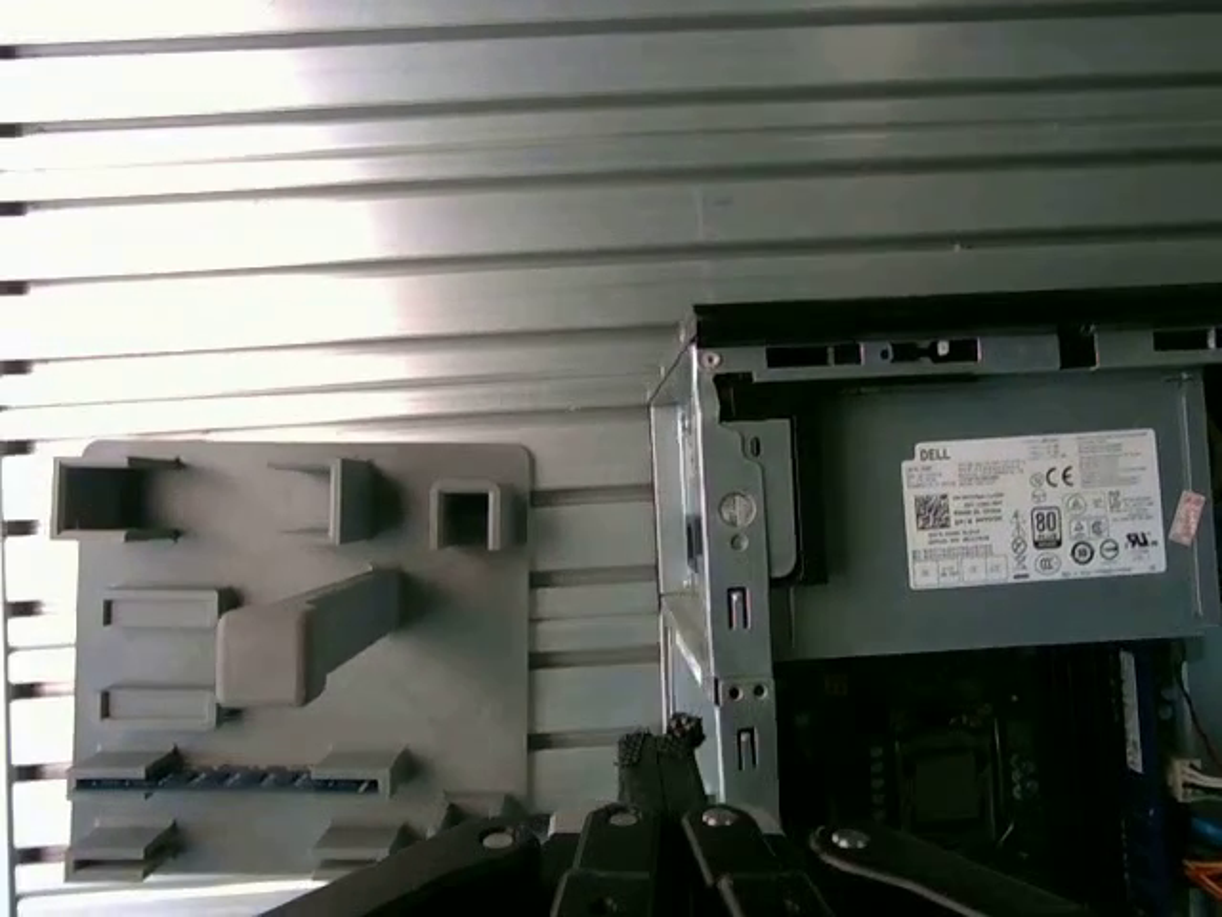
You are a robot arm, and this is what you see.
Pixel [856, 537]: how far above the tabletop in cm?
Its height is 15.4 cm.
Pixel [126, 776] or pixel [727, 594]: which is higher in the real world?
Pixel [727, 594] is higher.
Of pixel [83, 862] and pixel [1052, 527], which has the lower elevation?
It's pixel [83, 862].
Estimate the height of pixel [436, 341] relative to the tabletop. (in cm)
It's 0.0 cm up.
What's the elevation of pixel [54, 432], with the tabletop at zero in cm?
Its height is 0.0 cm.
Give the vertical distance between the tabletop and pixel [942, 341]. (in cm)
It's 16.4 cm up.
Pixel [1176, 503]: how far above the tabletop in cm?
It's 15.2 cm up.
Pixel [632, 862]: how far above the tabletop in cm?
Its height is 27.0 cm.
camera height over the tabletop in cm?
It's 37.1 cm up.
